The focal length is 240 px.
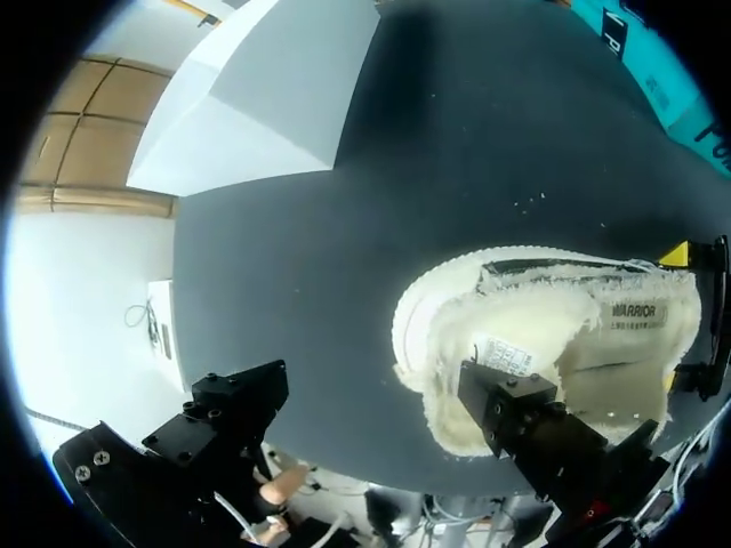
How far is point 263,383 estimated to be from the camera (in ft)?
0.272

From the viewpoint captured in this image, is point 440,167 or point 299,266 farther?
point 299,266

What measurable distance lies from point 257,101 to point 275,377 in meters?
0.161

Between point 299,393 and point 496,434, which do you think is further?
point 299,393

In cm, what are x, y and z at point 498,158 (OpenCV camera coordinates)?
(9.9, -9.8, 15.4)

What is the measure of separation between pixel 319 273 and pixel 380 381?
0.362 ft

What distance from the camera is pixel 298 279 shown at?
0.737ft

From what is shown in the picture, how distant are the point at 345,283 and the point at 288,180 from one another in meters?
0.130

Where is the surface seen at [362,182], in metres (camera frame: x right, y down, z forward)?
(-0.009, -0.087, 0.198)

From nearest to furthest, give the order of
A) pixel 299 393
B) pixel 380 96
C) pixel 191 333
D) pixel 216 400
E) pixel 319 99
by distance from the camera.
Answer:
pixel 216 400
pixel 319 99
pixel 380 96
pixel 299 393
pixel 191 333

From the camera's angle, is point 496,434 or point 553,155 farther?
point 553,155

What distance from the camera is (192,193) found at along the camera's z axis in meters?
0.321

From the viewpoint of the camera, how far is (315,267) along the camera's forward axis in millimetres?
217

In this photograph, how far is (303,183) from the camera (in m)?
0.223

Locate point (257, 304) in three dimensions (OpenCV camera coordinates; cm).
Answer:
(-12.9, 2.5, 24.9)

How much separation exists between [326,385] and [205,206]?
1.061ft

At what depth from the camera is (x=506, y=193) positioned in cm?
15.4

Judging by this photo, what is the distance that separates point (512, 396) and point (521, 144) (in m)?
0.187

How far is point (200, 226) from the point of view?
305 mm

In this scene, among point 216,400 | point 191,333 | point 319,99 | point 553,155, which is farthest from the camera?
point 191,333

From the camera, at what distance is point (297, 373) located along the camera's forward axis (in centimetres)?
22.9

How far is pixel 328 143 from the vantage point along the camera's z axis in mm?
192

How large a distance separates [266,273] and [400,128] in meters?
0.197
